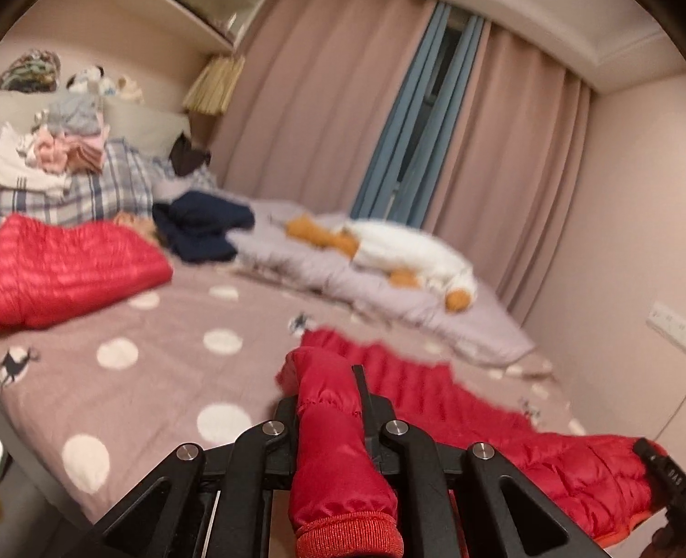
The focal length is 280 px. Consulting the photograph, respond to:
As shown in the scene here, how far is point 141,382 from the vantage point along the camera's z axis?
27.8 centimetres

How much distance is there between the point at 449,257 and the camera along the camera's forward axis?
3.336 ft

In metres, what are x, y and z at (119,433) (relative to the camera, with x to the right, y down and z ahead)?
(-0.240, 0.160, 0.197)

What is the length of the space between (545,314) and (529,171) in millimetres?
846

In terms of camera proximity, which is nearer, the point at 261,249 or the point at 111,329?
the point at 111,329

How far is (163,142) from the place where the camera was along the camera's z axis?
1078mm

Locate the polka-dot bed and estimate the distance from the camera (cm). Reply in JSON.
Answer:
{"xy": [162, 381], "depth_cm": 29.7}

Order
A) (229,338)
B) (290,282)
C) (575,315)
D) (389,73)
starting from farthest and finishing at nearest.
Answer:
(389,73), (575,315), (290,282), (229,338)

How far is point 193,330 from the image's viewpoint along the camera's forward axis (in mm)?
428

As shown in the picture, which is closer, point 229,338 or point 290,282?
point 229,338

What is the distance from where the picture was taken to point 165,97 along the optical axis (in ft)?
3.883

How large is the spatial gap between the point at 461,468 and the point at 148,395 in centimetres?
35.0

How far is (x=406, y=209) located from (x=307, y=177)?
1.895ft

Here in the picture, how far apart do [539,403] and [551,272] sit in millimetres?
1189

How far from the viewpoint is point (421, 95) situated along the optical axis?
130.4 centimetres

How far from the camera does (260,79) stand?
1.381 m

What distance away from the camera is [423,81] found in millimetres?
1275

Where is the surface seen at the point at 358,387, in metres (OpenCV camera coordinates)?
(0.006, 0.042, 0.103)
